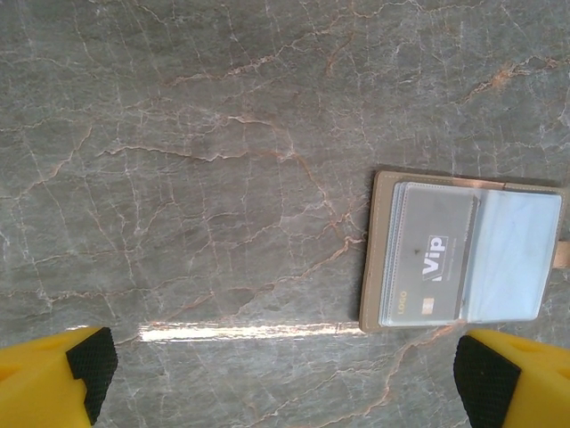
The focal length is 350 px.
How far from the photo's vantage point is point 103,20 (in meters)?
0.170

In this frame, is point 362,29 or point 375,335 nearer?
point 362,29

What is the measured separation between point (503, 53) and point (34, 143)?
286mm

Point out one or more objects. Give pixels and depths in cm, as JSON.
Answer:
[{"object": "card holder", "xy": [463, 254], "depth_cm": 23.5}]

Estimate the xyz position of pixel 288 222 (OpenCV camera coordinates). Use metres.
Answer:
(0.004, 0.005, 0.210)

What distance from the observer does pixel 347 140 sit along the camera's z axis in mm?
212

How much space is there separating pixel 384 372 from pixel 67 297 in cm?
20.7

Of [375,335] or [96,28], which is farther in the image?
[375,335]

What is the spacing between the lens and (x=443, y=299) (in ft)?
0.773

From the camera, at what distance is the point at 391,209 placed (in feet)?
0.719

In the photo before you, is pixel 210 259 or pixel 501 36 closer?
pixel 210 259

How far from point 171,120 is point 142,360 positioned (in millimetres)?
136

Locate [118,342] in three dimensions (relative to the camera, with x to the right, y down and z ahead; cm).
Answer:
(-9.1, 7.2, 19.5)

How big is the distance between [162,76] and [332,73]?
3.74 inches

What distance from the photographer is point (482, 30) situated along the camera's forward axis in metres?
0.225

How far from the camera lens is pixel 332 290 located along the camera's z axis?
22.5 cm

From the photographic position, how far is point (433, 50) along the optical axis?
21.8 cm

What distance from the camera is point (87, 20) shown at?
168mm
